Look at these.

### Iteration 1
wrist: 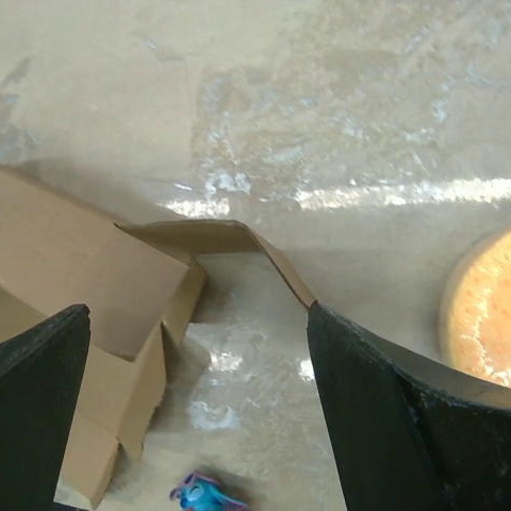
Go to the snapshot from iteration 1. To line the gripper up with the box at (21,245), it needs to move 8.2cm left.

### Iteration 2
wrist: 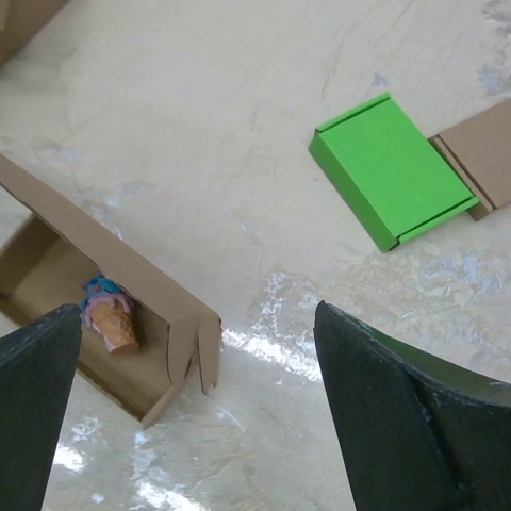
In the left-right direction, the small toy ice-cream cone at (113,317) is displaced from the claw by 6.7cm left.
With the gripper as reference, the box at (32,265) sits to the left.
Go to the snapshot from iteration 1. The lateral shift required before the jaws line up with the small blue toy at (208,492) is 0.6cm right.
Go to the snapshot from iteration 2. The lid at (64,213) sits 13.3cm from the gripper's fingertips.
